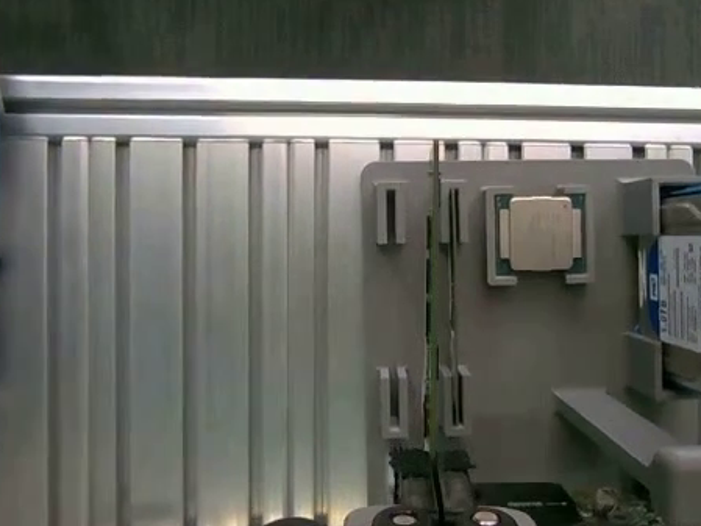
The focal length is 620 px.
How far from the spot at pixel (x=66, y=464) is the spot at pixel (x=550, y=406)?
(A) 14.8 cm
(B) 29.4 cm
(B)

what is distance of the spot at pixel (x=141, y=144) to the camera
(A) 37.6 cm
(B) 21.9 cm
(A)

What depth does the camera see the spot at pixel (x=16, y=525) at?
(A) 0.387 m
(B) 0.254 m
(A)

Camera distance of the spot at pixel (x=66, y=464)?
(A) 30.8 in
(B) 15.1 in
(B)

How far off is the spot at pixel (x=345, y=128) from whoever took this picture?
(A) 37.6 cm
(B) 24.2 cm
(A)

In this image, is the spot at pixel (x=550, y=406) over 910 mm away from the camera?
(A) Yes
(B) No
(B)

